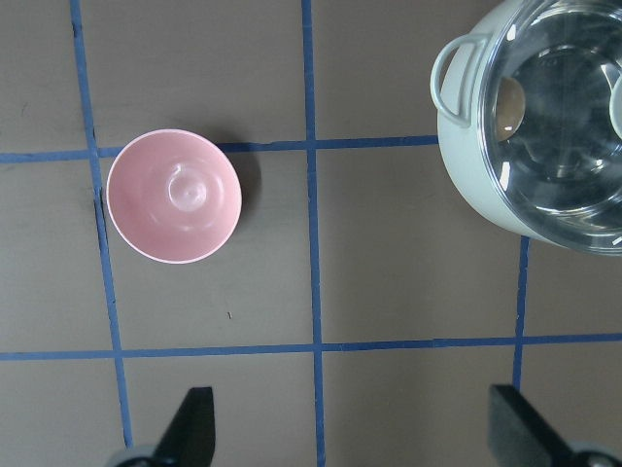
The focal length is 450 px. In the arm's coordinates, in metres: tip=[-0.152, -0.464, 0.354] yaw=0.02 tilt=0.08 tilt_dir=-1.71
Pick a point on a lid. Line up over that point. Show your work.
Lid: pixel (549, 111)
Spot straight below the gripper: (328, 229)
Gap right in the image ≈ 0.224 m
Gap up in the image ≈ 0.126 m
Image right, in the arm's axes = (cos(yaw), sin(yaw)) = (cos(0.02), sin(0.02)) = (1.000, 0.020)
Image up, in the arm's axes = (-sin(yaw), cos(yaw)) = (-0.020, 1.000)
Move = gap right × image right + gap up × image up = 0.224 × (1.000, 0.020) + 0.126 × (-0.020, 1.000) = (0.221, 0.130) m
Target = tip + move = (-0.152, -0.464) + (0.221, 0.130) = (0.069, -0.334) m
Distance to move = √(0.221² + 0.130²) = 0.256 m
Lined up already (within 0.02 m)? 0.256 ≥ 0.02, so no
